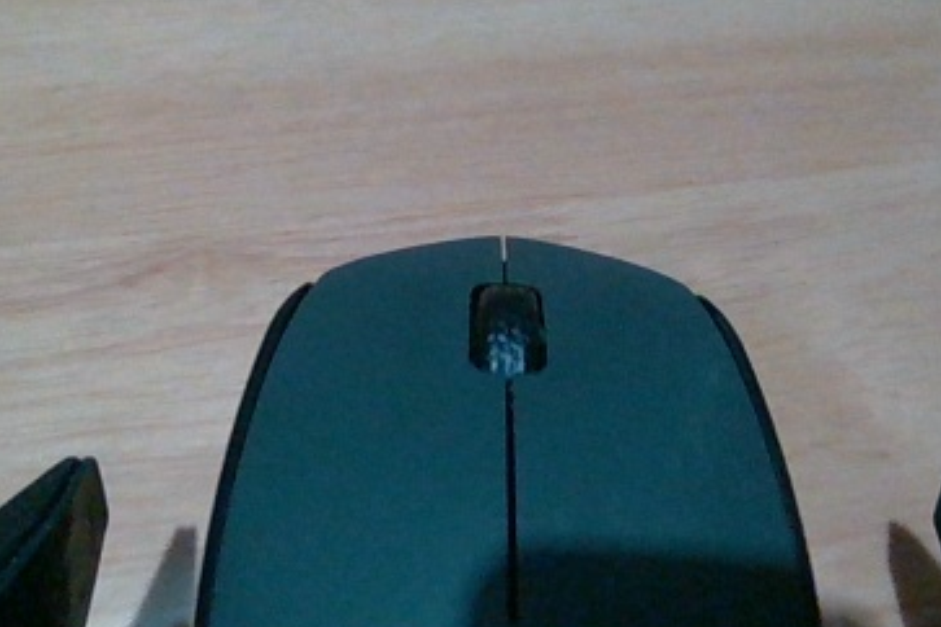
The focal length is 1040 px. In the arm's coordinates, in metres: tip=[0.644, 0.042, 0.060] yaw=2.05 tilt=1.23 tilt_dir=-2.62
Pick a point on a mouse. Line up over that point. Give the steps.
Mouse: at (506, 573)
Where the gripper would land: (494, 490)
Offset right in the picture ≈ 0.000 m
Offset up in the picture ≈ -0.013 m
Picture right, in the arm's axes = (cos(yaw), sin(yaw)) = (cos(2.05), sin(2.05)) = (-0.461, 0.887)
Picture up, in the arm's axes = (-sin(yaw), cos(yaw)) = (-0.887, -0.461)
Move = offset right · picture right + offset up · picture up = 0.000 · (-0.461, 0.887) + (-0.013) · (-0.887, -0.461) = (0.012, 0.006) m
Target = tip + move = (0.644, 0.042) + (0.012, 0.006) = (0.656, 0.048) m
Length of the move = √(0.012² + 0.006²) = 0.013 m
Already lined up (within 0.02 m)? 0.013 < 0.02, so yes
